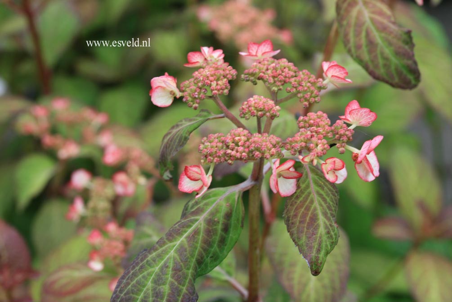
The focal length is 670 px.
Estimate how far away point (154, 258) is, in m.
0.281
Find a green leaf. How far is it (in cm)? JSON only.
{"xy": [312, 217], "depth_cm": 27.3}
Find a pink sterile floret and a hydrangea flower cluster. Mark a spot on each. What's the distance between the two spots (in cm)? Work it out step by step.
Pink sterile floret: at (368, 160), depth ≈ 27.7 cm
Hydrangea flower cluster: at (269, 109), depth ≈ 28.6 cm
Difference in the image plane ≈ 4.6 cm
Depth difference = 28.6 - 27.7 = 0.9 cm
Distance = √(difference in the image plane² + depth difference²) = √(4.6² + 0.9²) = 4.7 cm
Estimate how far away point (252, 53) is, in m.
0.314
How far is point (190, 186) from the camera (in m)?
0.280
